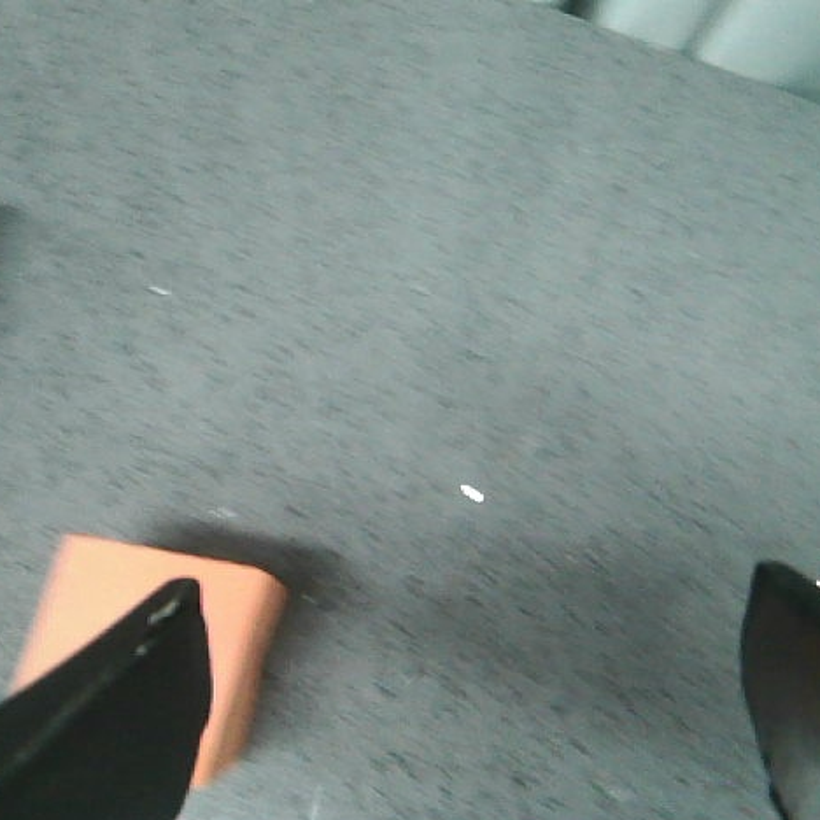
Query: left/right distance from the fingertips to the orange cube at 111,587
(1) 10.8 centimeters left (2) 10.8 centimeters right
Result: 1
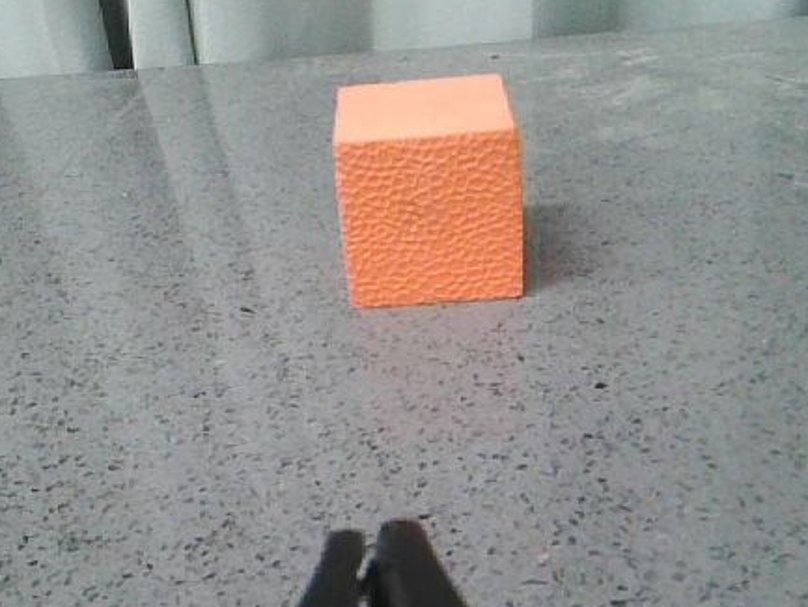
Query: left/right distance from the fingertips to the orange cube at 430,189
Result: 1.4 centimeters right
